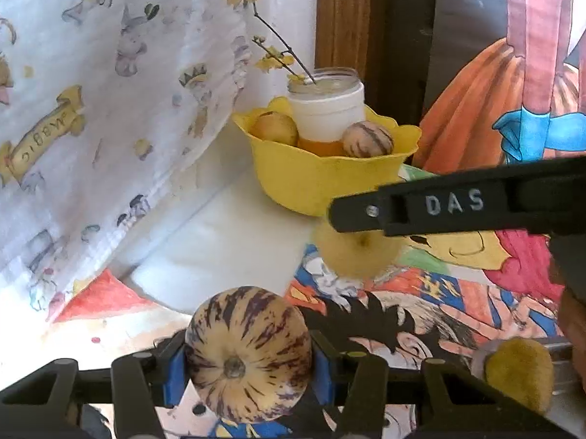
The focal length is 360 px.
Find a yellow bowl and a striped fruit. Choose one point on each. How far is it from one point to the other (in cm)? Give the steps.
Yellow bowl: pixel (304, 181), depth ≈ 36.1 cm
Striped fruit: pixel (247, 350), depth ≈ 11.4 cm
Offset in the image plane ≈ 11.9 cm
Depth offset = 36.1 - 11.4 = 24.7 cm
Straight-line distance = sqrt(offset in the image plane^2 + depth offset^2) = sqrt(11.9^2 + 24.7^2) = 27.4 cm
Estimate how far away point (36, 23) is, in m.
0.131
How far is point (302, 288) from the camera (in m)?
0.319
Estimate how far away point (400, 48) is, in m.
0.583
